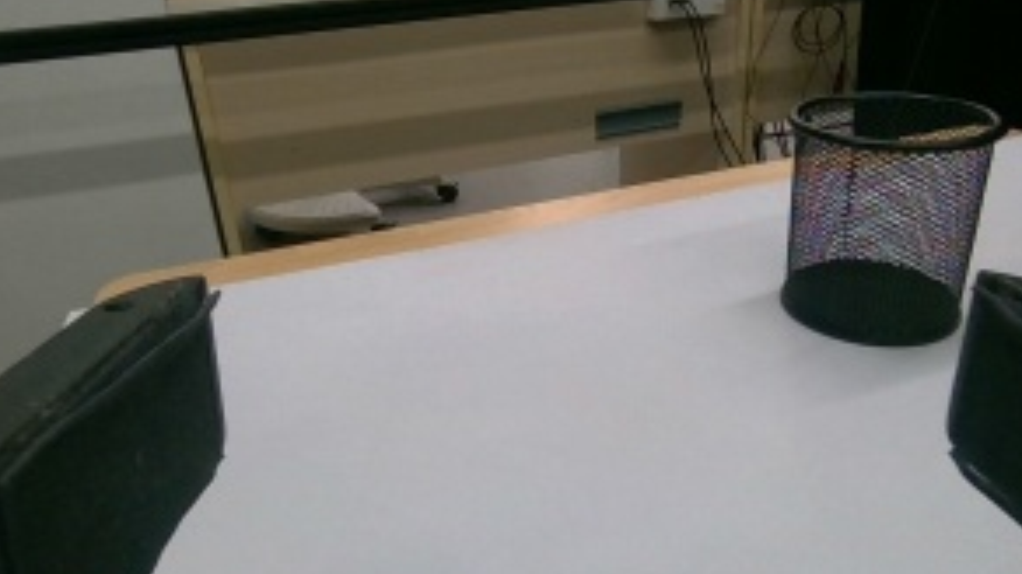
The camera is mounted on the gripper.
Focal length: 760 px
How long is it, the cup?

Approx. 12.6 cm.

